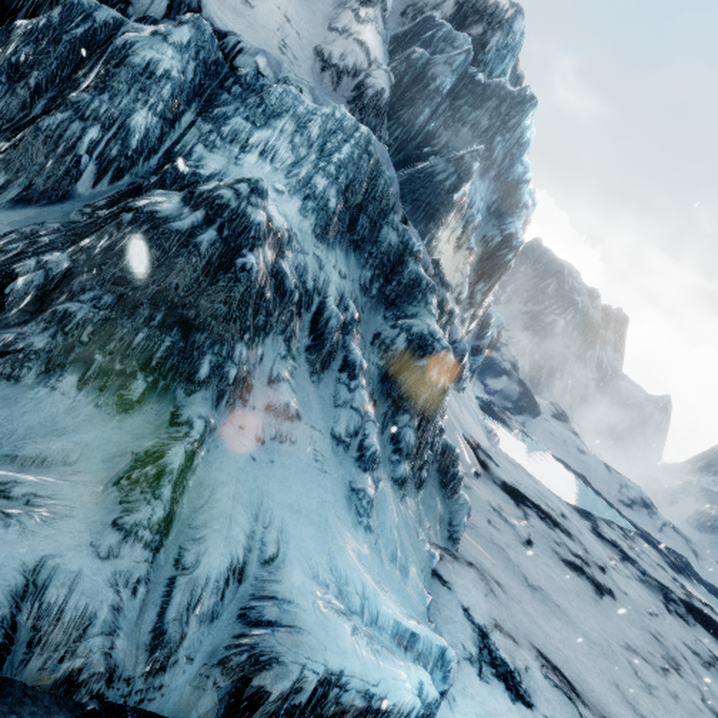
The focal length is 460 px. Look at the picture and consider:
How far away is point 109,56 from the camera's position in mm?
6397

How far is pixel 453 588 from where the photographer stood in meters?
7.25

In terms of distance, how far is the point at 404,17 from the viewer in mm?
25168

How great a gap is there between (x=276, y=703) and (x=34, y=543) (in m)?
2.14

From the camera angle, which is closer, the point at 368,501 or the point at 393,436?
the point at 368,501

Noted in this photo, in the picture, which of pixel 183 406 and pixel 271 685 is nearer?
pixel 271 685

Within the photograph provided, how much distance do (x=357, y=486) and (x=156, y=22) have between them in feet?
25.2

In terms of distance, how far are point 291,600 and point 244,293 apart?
3.20 m

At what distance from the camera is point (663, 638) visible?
13.4m

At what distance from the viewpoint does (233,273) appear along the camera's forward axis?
5005mm

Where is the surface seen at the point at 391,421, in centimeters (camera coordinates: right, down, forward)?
(56, 112, 782)

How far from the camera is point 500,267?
81.0 ft

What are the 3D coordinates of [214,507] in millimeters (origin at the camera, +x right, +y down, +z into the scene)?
(-1404, 1462, 4331)

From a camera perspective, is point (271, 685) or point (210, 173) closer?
point (271, 685)

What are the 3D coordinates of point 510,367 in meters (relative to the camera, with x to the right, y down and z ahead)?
(18.39, 1.32, 55.74)

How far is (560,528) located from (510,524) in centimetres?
372

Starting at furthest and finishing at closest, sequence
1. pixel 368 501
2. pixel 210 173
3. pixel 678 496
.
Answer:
1. pixel 678 496
2. pixel 210 173
3. pixel 368 501

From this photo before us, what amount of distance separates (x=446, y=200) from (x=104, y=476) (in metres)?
19.3

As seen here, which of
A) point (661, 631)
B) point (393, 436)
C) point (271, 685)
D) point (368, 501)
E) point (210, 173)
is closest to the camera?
point (271, 685)

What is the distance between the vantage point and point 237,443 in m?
5.07

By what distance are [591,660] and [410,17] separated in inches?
1137

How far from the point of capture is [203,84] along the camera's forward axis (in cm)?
746

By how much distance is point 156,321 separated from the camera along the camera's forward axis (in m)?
4.71
